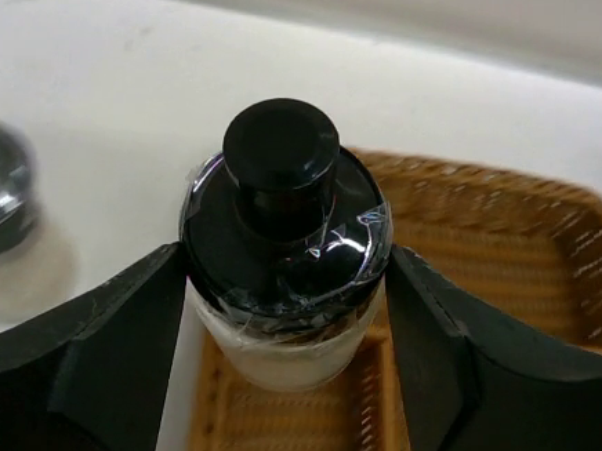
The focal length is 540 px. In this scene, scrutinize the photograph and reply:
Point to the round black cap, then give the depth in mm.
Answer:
(282, 222), 114 mm

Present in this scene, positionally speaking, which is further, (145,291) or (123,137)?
(123,137)

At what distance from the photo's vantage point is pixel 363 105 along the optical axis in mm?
474

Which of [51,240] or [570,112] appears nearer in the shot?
[51,240]

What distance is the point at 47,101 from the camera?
1.358 feet

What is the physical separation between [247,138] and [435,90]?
432 millimetres

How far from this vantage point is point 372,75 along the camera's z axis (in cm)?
49.3

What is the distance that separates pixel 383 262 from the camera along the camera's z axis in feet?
0.417

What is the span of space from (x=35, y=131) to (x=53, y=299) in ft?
0.451

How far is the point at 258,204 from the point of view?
10.8cm

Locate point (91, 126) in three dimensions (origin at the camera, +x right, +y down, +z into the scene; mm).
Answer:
(-162, -77, 412)

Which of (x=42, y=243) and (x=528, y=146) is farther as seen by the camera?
(x=528, y=146)

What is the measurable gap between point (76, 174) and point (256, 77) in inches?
6.73

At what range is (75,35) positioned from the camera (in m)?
0.447

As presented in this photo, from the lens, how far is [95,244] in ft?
1.221

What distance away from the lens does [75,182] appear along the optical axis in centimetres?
38.9

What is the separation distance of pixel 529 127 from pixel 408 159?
0.192m

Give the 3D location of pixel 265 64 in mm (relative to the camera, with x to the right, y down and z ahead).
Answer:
(-31, -144, 474)
